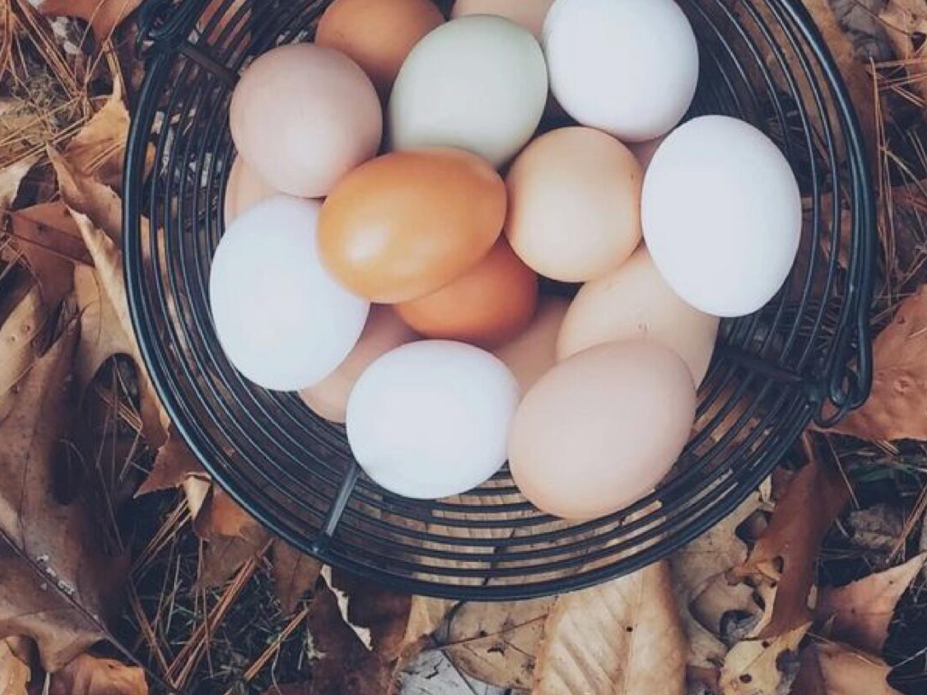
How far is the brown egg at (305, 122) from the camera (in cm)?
49.3
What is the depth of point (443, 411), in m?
0.486
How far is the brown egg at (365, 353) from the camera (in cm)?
52.6
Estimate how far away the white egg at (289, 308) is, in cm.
49.1
